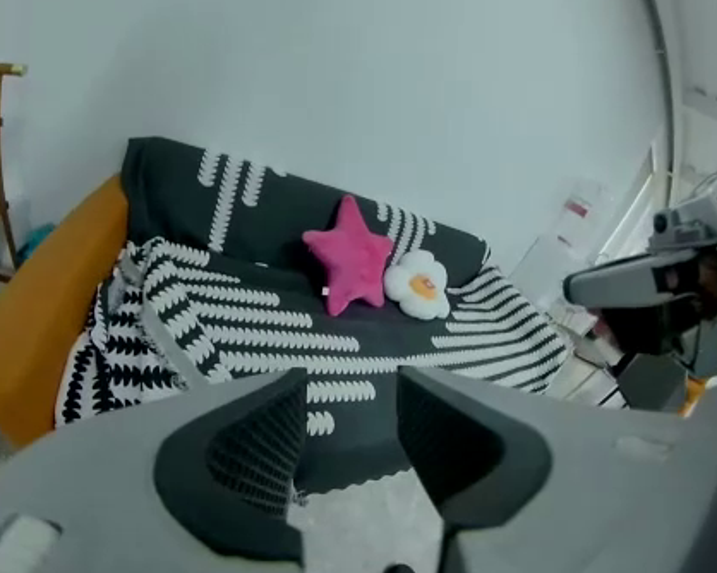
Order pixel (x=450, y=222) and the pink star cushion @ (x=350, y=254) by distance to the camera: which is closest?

The pink star cushion @ (x=350, y=254)

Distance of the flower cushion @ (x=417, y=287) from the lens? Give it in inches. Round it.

About 40in

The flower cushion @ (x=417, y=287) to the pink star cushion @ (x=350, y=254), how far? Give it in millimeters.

About 361mm

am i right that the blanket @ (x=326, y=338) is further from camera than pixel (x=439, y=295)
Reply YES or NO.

NO

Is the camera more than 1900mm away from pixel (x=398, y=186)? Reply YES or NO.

NO

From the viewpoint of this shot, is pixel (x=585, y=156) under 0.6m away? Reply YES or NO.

NO

